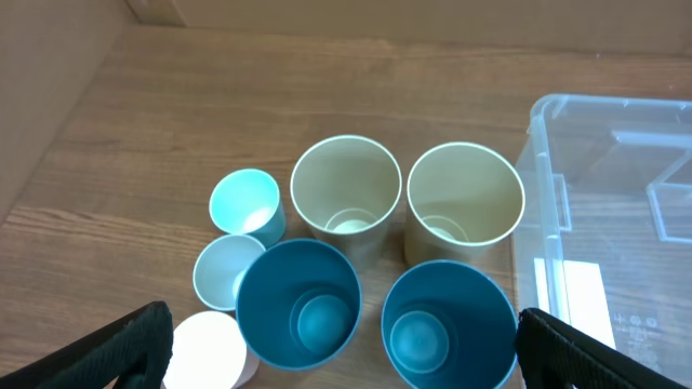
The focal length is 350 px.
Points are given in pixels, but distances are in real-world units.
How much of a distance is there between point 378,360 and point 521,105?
40.3 cm

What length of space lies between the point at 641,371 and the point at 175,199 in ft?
1.673

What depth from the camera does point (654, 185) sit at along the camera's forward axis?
43.0 centimetres

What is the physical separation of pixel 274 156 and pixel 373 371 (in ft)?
1.002

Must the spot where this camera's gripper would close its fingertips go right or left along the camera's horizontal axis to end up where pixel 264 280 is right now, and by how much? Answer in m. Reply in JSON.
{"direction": "left", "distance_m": 0.067}

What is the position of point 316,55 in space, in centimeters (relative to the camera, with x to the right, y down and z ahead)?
(-5.3, -23.3, 58.2)

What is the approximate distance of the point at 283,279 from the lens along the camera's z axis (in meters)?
0.313

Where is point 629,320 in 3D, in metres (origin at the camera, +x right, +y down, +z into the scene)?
(0.304, 0.135, 0.375)

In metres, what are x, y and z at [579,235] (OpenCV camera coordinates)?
(0.279, 0.048, 0.421)

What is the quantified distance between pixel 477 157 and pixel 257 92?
1.255 feet

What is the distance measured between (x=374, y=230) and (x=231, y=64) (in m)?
0.452

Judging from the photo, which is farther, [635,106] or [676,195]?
[676,195]

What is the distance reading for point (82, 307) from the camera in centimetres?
42.3

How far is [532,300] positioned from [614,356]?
1.207 feet

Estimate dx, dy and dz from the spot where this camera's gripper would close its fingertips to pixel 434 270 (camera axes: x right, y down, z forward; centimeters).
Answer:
(6.6, 2.3, 17.0)

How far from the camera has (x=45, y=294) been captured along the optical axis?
0.434 meters

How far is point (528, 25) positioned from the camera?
526mm

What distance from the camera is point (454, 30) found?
0.556 m

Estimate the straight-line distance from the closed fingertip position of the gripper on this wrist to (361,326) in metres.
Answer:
0.319

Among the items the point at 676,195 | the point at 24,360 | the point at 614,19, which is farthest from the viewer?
the point at 614,19

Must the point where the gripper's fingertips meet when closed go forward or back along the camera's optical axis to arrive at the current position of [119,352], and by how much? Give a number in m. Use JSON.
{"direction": "back", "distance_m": 0.022}

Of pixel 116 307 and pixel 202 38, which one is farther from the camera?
pixel 202 38

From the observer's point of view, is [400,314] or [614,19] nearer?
[400,314]

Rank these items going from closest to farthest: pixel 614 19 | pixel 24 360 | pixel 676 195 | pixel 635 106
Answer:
pixel 635 106
pixel 24 360
pixel 676 195
pixel 614 19

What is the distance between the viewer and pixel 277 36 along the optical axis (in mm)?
610

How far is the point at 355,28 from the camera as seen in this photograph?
584 mm

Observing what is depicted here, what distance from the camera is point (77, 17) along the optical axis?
1.819ft
